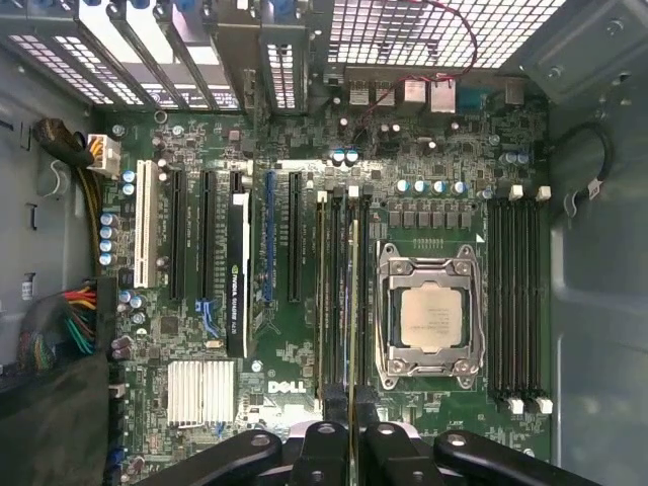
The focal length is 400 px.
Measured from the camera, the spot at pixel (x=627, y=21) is 17.6 cm away.
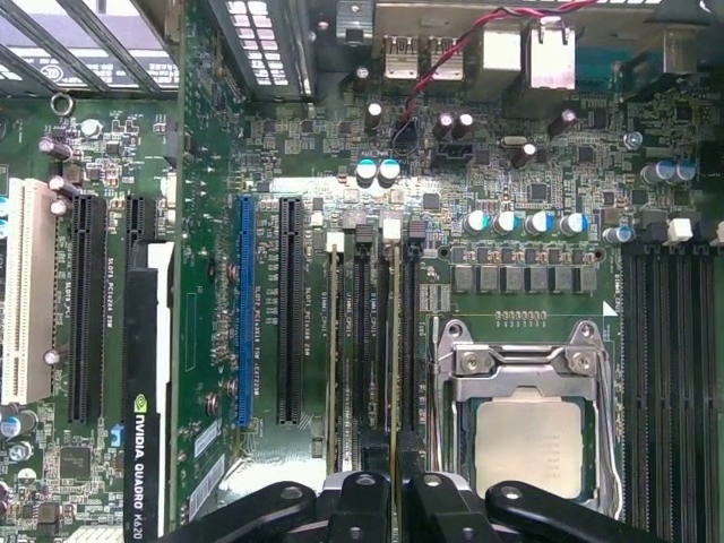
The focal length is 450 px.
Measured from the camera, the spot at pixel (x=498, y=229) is 18.4 cm away.
